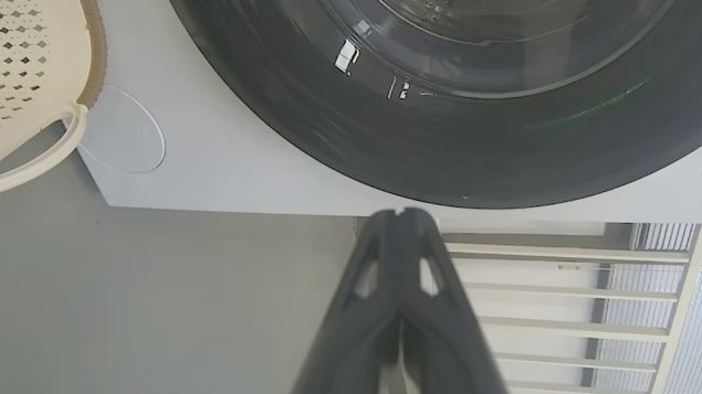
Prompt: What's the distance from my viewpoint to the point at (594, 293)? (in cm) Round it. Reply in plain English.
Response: It's about 165 centimeters away.

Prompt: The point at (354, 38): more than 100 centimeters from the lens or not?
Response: no

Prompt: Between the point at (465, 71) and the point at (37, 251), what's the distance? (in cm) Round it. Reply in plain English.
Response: They're about 46 centimeters apart.

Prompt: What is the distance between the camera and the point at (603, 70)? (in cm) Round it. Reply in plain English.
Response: Looks like 39 centimeters.

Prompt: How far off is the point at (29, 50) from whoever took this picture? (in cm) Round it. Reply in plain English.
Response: It's about 46 centimeters away.

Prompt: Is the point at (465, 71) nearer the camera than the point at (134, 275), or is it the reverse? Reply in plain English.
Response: That's the point at (465, 71).

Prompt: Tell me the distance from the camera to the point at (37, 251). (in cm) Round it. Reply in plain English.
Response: Depth: 59 centimeters.

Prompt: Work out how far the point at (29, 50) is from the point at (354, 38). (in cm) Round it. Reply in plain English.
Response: Around 27 centimeters, point to point.

